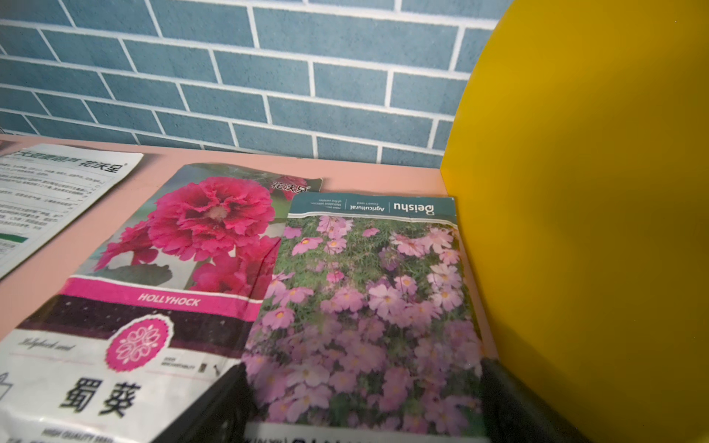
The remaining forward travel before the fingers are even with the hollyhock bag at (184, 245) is 2.6 inches.
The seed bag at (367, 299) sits 1.2 inches from the gripper's fingertips.
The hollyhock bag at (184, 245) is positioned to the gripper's left.
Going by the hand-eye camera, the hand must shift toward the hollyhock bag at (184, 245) up.
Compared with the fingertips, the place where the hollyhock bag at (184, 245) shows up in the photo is higher.
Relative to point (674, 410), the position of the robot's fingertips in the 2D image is higher.
